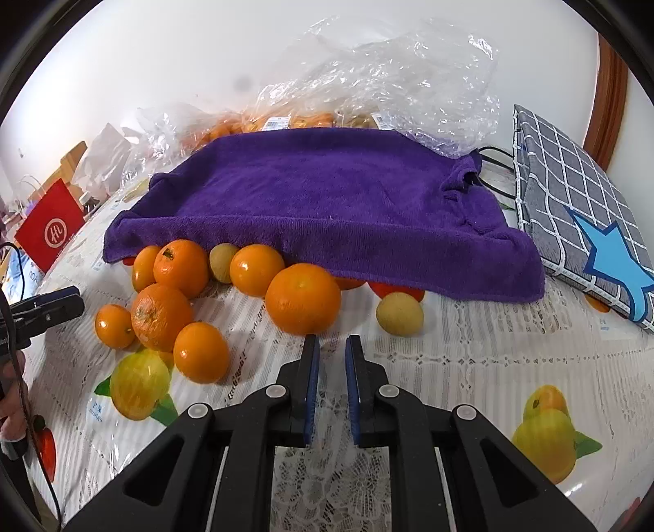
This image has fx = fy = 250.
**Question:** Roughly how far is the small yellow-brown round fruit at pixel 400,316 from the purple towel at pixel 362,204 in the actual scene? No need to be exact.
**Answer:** about 12 cm

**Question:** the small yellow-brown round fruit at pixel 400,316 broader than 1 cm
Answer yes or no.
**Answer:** yes

